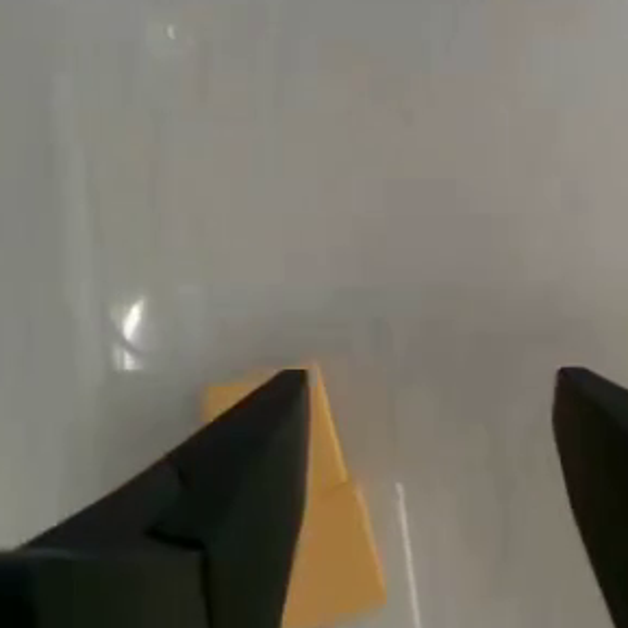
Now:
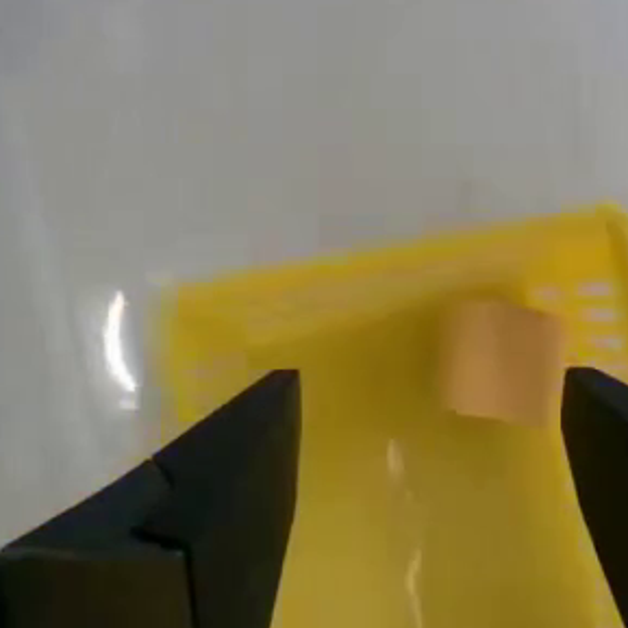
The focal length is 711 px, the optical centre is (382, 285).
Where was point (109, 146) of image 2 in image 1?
[605, 124]
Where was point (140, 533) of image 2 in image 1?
on the gripper
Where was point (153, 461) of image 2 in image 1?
on the gripper
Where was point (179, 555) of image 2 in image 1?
on the gripper
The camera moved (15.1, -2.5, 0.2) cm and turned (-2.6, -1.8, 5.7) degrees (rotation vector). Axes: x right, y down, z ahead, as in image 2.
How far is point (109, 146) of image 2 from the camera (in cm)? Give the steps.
Same point in image 1: (605, 124)
Lens distortion: small
Without the rotation = (605, 124) rotated by (2.6, 1.8, -5.7) degrees = (613, 65)
Parallax in x = 613 − 109 = 504 px
Pixels from centre = 613 − 382 = 231 px
Depth = (focal length × move right − pixels from centre × move ahead) / parallax = (711 × 15.1 − 231 × 0.2) / 504 = (10736.1 − 46.2) / 504 = 10689.9 / 504 = 21.2 cm
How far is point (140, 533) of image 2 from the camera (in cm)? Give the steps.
Same point in image 1: it moves with the camera, so can't triangulate
Estimated depth ≈ 6.0 cm
